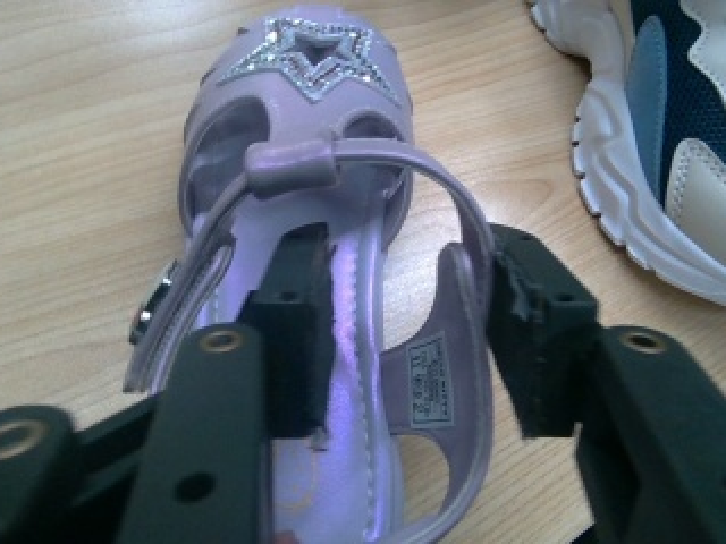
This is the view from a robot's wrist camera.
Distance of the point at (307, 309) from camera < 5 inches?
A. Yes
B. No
A. Yes
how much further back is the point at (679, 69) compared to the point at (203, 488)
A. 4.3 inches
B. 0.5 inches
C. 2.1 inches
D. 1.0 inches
A. 4.3 inches
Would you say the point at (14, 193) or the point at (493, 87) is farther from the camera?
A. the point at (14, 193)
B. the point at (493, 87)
B. the point at (493, 87)
